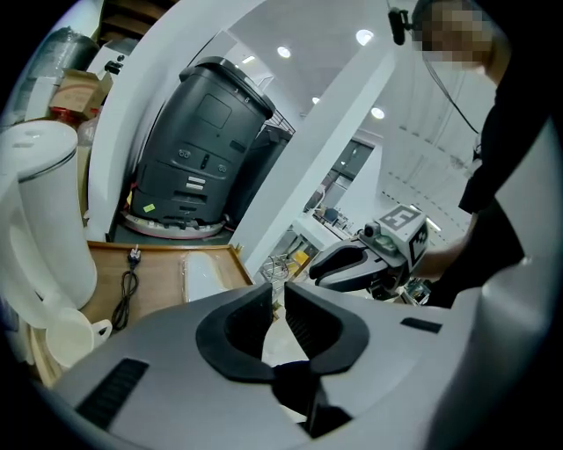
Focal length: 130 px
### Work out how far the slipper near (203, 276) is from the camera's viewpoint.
Maybe 0.29 m.

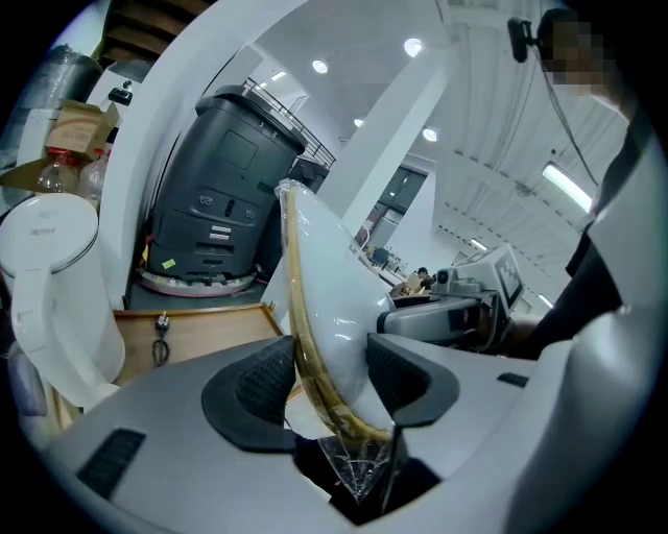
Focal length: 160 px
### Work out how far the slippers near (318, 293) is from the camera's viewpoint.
Maybe 0.10 m.

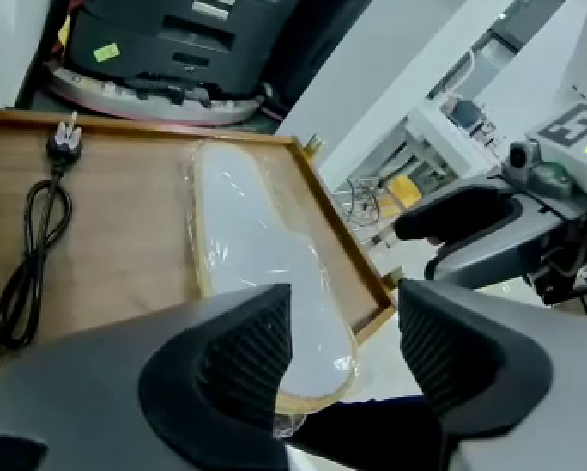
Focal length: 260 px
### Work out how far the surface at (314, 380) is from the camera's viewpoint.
Maybe 0.19 m.

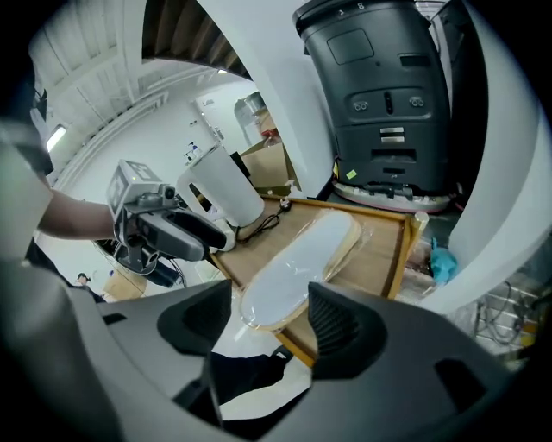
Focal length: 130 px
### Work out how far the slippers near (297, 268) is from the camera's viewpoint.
Maybe 0.21 m.

